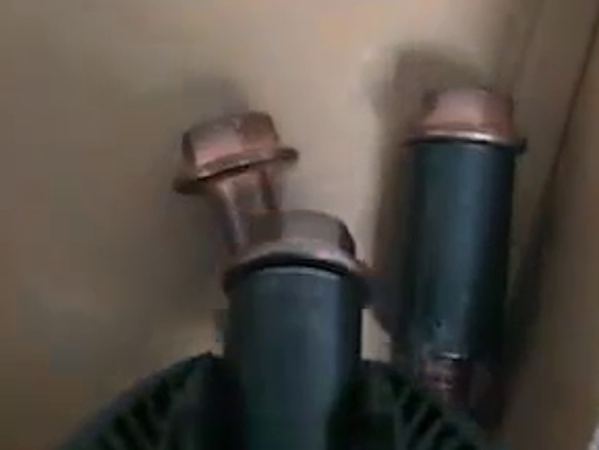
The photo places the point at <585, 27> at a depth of 0.17 m.
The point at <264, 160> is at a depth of 0.15 m.
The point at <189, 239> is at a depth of 0.16 m.
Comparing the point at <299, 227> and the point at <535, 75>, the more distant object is the point at <535, 75>.
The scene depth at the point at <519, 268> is 0.16 m.
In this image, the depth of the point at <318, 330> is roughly 0.12 m.
